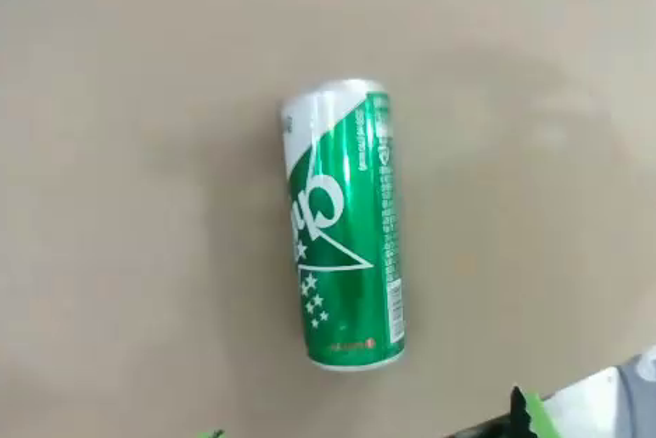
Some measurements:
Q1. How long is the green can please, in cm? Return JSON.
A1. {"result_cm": 13.2}

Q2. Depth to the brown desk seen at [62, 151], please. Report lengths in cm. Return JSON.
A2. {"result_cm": 21.5}

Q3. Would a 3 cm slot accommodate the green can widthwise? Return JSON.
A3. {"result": false}

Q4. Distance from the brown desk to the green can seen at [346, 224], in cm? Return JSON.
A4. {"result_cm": 14.4}

